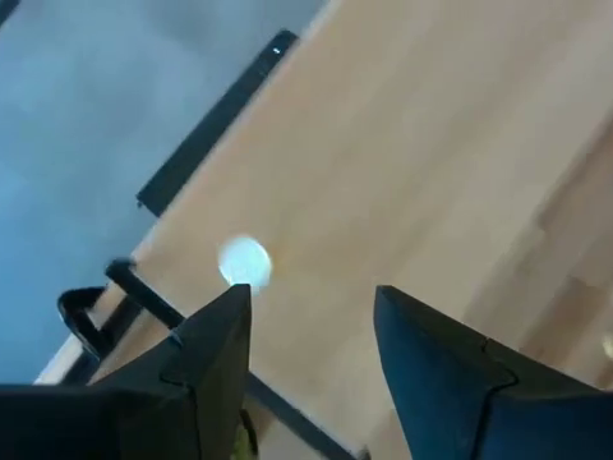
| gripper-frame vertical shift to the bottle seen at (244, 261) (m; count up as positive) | -0.035 |
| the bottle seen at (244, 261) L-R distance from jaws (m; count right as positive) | -0.031 |
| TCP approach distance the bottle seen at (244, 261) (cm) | 10.8 |
